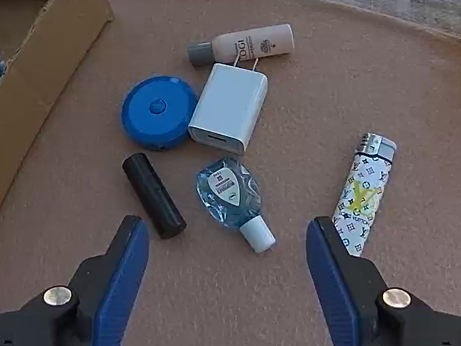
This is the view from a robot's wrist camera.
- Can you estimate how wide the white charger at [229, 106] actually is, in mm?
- 36mm
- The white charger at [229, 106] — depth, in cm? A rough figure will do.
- 22cm
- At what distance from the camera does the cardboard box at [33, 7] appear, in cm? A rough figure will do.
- 31cm
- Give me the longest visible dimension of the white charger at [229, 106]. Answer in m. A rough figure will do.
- 0.05m
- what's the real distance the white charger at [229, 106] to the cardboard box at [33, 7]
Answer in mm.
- 226mm
